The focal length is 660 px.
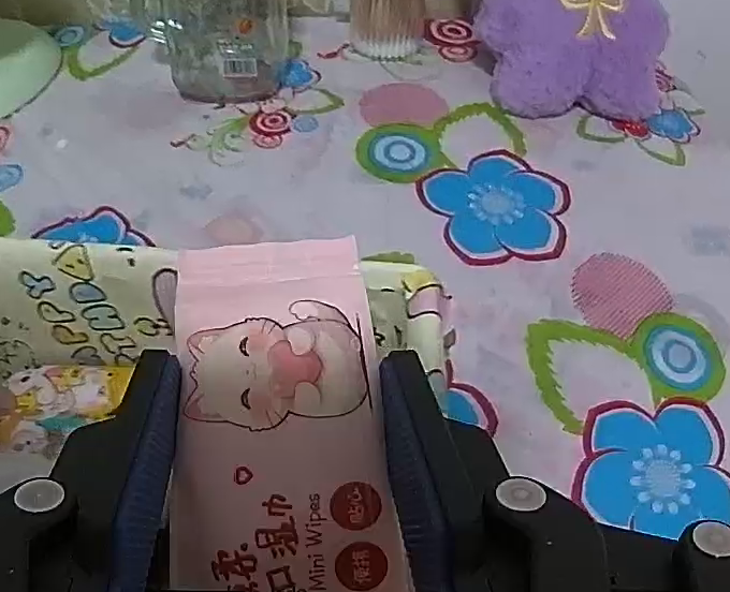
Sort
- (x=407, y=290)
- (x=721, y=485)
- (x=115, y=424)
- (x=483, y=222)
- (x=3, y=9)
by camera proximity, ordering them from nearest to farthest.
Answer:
(x=115, y=424), (x=407, y=290), (x=721, y=485), (x=483, y=222), (x=3, y=9)

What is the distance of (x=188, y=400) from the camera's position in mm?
119

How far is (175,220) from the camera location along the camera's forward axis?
0.339m

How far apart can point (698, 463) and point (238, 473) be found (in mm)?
215

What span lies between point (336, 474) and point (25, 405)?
0.406 ft

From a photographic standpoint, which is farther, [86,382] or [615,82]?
[615,82]

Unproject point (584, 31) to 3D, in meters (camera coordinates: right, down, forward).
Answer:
(0.140, -0.158, 0.371)

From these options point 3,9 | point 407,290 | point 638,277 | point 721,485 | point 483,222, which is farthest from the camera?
point 3,9

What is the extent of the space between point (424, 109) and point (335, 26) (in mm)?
135

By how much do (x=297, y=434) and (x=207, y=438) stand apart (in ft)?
0.053

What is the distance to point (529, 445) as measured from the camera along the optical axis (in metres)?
0.255

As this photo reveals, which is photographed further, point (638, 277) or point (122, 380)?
point (638, 277)

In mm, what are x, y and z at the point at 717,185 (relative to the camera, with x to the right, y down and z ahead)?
(223, -61, 368)

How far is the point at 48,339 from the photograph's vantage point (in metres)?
0.202

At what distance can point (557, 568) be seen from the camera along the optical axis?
72 mm

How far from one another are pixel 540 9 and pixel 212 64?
8.26 inches

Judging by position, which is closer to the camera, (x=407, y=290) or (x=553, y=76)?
(x=407, y=290)

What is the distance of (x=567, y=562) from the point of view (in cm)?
7.3

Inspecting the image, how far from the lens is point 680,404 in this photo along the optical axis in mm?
267

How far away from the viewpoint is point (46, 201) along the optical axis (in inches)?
13.54

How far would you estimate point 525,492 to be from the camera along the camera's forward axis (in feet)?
0.278

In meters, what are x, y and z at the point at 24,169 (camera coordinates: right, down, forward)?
(-0.209, -0.074, 0.363)

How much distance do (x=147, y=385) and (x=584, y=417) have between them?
0.676 feet
